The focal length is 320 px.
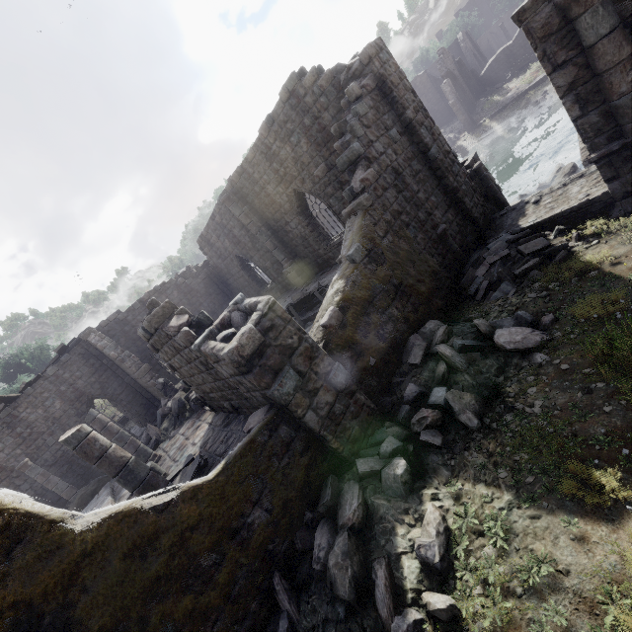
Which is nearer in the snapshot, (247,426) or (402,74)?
(247,426)

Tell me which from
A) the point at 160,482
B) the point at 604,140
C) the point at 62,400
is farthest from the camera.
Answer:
the point at 62,400

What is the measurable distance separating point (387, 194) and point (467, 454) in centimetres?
722

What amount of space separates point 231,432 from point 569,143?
27209 millimetres

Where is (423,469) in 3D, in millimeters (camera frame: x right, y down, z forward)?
(1875, 2688, 5531)

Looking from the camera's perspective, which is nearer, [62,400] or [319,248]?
[319,248]

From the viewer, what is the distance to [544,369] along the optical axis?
575 cm

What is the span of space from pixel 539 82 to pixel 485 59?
2208 centimetres

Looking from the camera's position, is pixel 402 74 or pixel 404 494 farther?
pixel 402 74

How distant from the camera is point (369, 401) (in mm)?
6801

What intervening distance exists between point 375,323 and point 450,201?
639 cm

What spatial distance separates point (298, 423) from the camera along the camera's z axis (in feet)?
19.9

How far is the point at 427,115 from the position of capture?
429 inches

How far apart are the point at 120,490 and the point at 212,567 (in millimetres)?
12342

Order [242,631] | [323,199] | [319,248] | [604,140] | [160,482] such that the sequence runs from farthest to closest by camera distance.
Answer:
[319,248]
[323,199]
[604,140]
[160,482]
[242,631]

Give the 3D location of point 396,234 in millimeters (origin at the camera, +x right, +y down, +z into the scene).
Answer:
(2336, -2365, 9172)

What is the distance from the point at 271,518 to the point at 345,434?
194cm

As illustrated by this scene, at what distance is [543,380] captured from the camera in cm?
557

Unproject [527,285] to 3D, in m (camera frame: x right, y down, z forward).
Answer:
(5.56, -0.79, 8.29)

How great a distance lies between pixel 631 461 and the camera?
151 inches

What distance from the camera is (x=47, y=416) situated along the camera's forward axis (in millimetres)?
18922

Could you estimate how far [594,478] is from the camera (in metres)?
3.88

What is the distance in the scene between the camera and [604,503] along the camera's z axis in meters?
3.68
